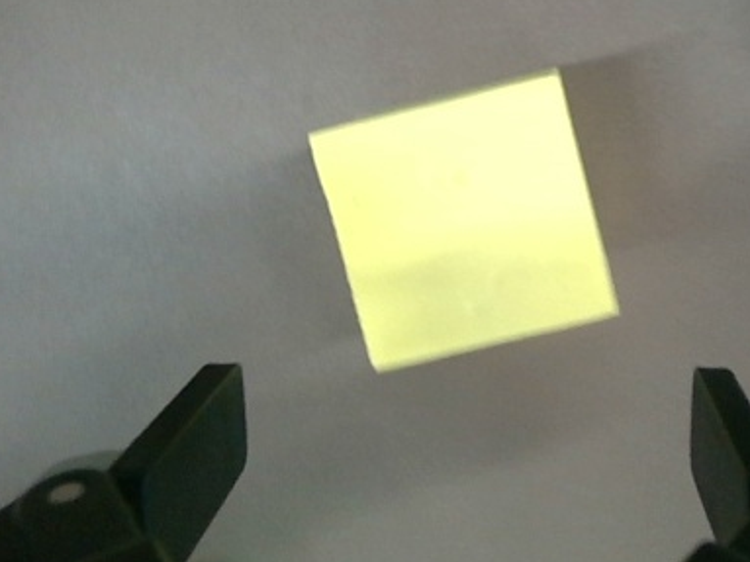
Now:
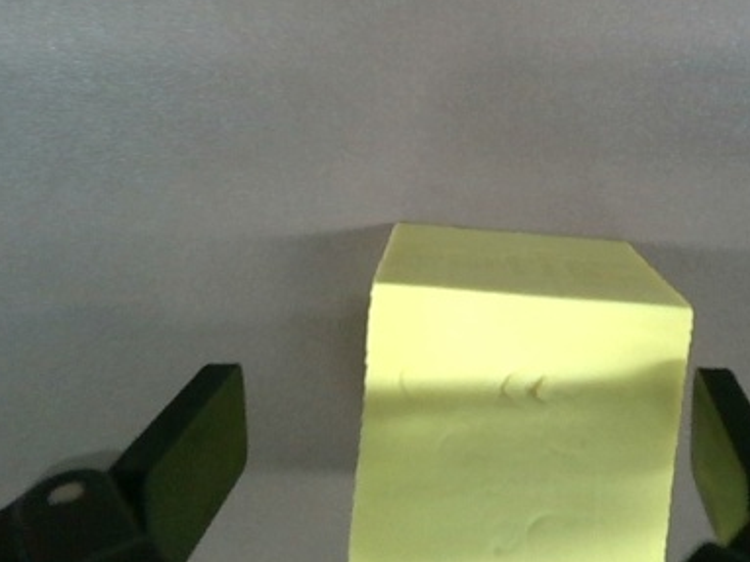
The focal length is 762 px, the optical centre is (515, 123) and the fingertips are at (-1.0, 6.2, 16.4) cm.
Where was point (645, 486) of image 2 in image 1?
[572, 225]
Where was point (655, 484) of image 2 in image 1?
[580, 221]
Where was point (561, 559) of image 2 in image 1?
[526, 301]
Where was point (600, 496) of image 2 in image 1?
[539, 242]
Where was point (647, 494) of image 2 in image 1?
[576, 231]
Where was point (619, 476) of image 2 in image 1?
[549, 222]
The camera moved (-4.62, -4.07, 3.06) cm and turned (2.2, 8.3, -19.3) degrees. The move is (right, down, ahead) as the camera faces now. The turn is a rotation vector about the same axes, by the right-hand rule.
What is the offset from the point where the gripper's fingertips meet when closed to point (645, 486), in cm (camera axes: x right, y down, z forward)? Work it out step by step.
In image 1: (572, 225)
Lens distortion: small
With the camera's turn undone = (572, 225) rotated by (-2.2, -8.3, 19.3) degrees = (421, 250)
Disparity in y = 250 − 486 = -236 px
Pixels from centre = 250 − 123 = 127 px
Depth = (focal length × move down − pixels from centre × move ahead) / disparity = (762 × (-4.07) − 127 × 3.06) / (-236) = (-3101.34 − 388.62) / (-236) = -3489.96 / (-236) = 14.8 cm
Right of the camera = (x − centre x) × depth / focal length = (645 − 515) × 14.8 / 762 = 2.5 cm
Down from the camera = (y − centre y) × depth / focal length = (486 − 123) × 14.8 / 762 = 7.1 cm
Offset = (right, down, depth) − fingertips = (2.5, 7.1, 14.8) − (-1.0, 6.2, 16.4) = (3.5, 0.9, -1.6) cm
Between the fingers? maybe
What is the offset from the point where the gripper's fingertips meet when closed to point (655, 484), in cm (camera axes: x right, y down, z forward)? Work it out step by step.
In image 1: (580, 221)
Lens distortion: small
With the camera's turn undone = (580, 221) rotated by (-2.2, -8.3, 19.3) degrees = (430, 248)
Disparity in y = 248 − 484 = -236 px
Pixels from centre = 248 − 123 = 125 px
Depth = (focal length × move down − pixels from centre × move ahead) / disparity = (762 × (-4.07) − 125 × 3.06) / (-236) = (-3101.34 − 382.5) / (-236) = -3483.84 / (-236) = 14.8 cm
Right of the camera = (x − centre x) × depth / focal length = (655 − 515) × 14.8 / 762 = 2.7 cm
Down from the camera = (y − centre y) × depth / focal length = (484 − 123) × 14.8 / 762 = 7.0 cm
Offset = (right, down, depth) − fingertips = (2.7, 7.0, 14.8) − (-1.0, 6.2, 16.4) = (3.7, 0.8, -1.6) cm
Between the fingers? maybe
